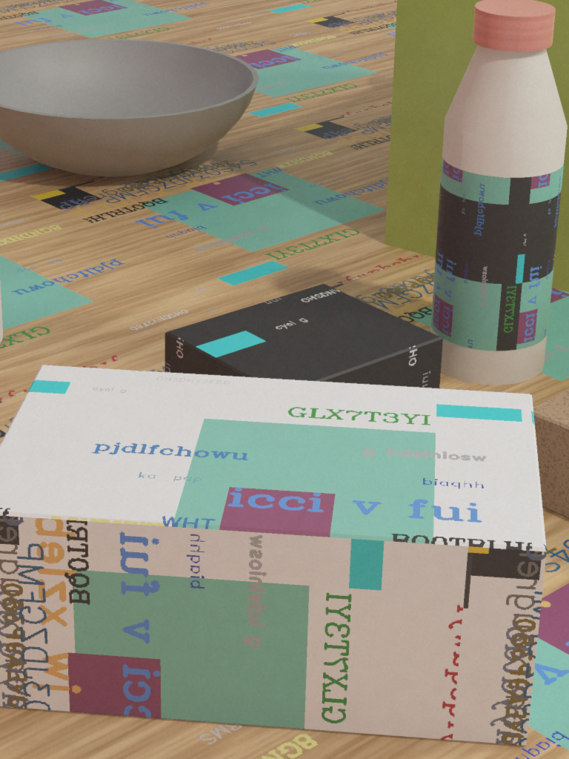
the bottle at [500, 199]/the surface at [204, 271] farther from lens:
The surface at [204, 271]
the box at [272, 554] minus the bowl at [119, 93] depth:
-0.526 metres
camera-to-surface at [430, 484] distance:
0.466 metres
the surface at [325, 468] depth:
0.473 metres
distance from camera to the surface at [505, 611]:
0.445 metres
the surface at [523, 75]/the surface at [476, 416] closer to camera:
The surface at [476, 416]
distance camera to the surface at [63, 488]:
0.459 metres
